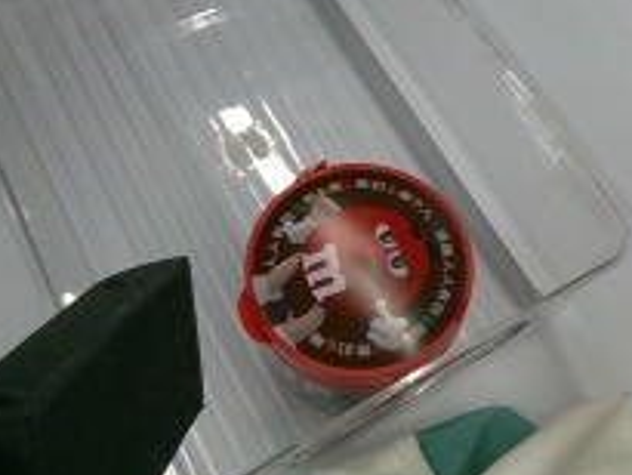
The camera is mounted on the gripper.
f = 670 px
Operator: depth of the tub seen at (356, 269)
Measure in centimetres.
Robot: About 18.4 centimetres.
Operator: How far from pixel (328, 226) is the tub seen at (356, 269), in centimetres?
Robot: About 1.5 centimetres.
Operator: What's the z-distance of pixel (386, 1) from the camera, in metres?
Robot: About 0.323 metres.
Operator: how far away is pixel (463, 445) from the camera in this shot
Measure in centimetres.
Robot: About 22.7 centimetres.
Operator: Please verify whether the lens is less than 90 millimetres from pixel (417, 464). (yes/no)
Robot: No.
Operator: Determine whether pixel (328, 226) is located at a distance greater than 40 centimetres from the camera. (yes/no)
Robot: No.
